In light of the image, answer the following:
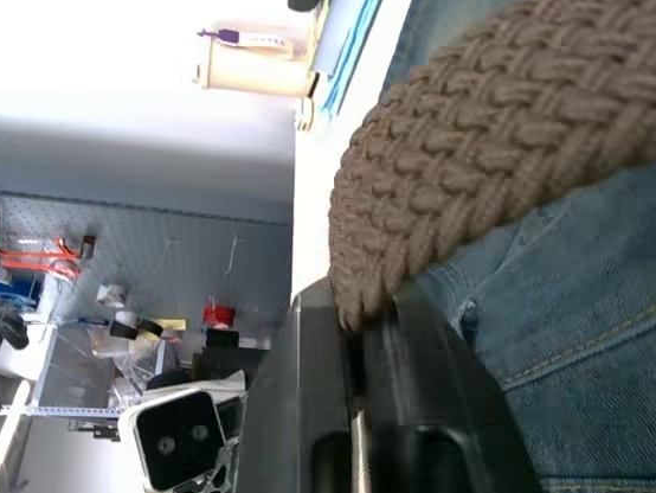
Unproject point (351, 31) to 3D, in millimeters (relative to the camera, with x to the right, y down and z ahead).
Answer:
(24, -230, 488)

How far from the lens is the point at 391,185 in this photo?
7.3 centimetres

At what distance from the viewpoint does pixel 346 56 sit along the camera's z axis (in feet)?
1.659

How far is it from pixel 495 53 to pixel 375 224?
0.032m

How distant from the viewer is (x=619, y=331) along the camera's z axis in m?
0.128

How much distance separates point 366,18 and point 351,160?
0.421 meters

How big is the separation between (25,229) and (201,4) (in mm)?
666

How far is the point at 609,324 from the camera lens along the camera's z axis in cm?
13.2

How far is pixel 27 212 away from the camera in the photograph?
95.5 cm

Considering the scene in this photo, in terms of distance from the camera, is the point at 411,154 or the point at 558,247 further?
the point at 558,247

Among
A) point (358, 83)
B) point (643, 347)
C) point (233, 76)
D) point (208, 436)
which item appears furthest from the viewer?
point (233, 76)

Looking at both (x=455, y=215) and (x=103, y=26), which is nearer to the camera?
(x=455, y=215)

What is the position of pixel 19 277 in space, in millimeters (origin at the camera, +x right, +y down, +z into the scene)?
(-816, 83, 1202)

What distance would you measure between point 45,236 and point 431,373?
116.2cm

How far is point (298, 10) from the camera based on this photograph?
0.538 m

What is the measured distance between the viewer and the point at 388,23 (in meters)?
0.411

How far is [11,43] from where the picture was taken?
2.456 feet

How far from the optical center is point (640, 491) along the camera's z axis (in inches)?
4.73

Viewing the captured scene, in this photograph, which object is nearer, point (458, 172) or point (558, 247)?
point (458, 172)

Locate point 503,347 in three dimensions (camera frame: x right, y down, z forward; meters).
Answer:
(0.070, 0.040, 0.181)

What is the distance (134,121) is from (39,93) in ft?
0.549

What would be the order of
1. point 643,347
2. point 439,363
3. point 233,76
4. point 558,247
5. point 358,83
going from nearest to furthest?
point 439,363 → point 643,347 → point 558,247 → point 358,83 → point 233,76
